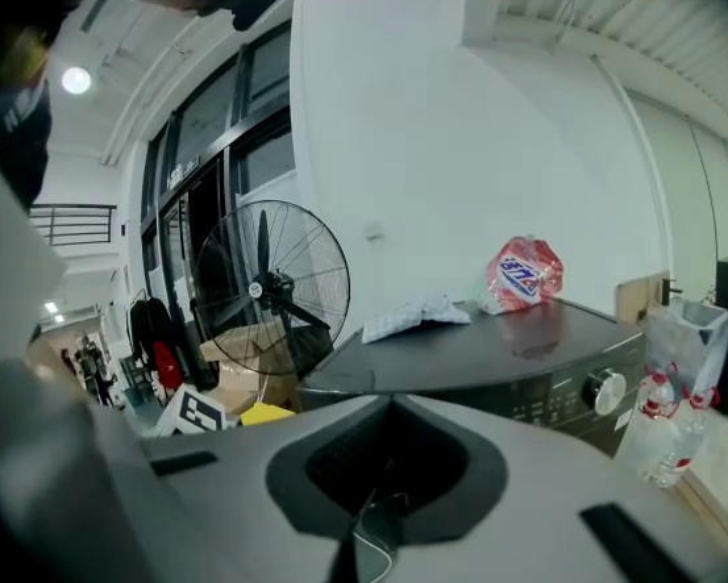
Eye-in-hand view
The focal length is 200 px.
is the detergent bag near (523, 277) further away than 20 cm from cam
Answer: yes
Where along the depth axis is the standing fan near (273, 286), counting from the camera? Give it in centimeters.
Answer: ~86.6 cm
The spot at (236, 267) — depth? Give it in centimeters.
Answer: ~165.0 cm
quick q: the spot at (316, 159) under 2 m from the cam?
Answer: yes
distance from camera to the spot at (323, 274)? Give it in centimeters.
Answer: ~89.2 cm
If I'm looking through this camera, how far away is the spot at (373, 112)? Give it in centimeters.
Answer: ~91.0 cm
